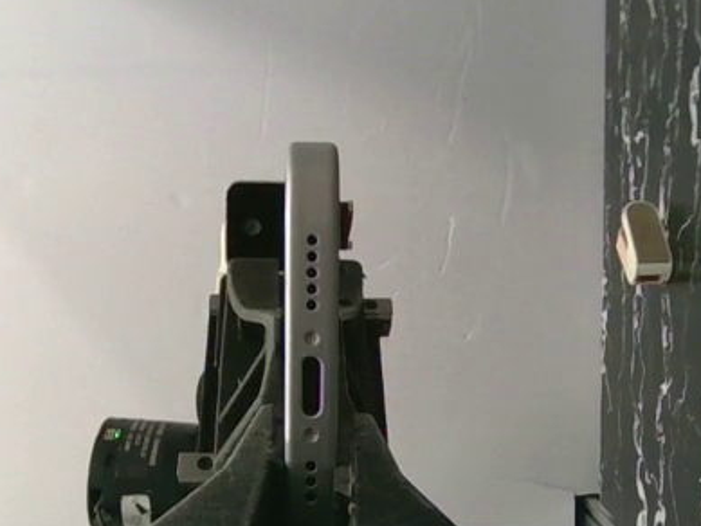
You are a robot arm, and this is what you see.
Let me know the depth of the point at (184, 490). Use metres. Roughly 0.349m.
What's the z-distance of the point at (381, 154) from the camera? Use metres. Roughly 0.781m.
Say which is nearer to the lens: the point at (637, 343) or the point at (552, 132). The point at (637, 343).
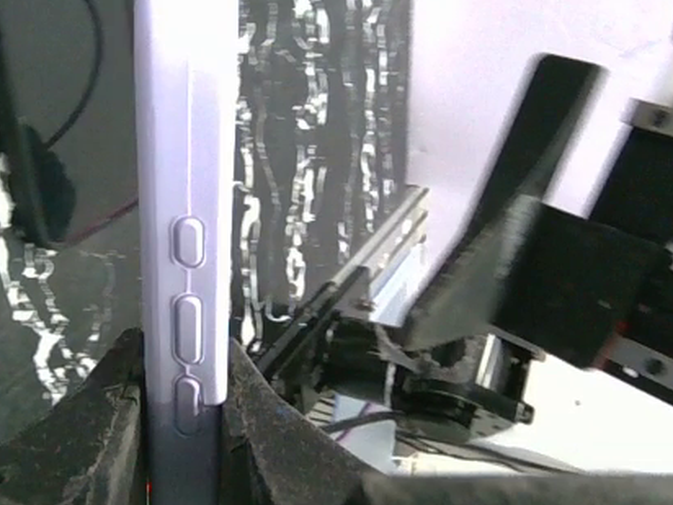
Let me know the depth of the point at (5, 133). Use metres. Roughly 0.229m.
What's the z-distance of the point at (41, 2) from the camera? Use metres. Roughly 0.228m.
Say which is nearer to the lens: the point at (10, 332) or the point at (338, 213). The point at (10, 332).
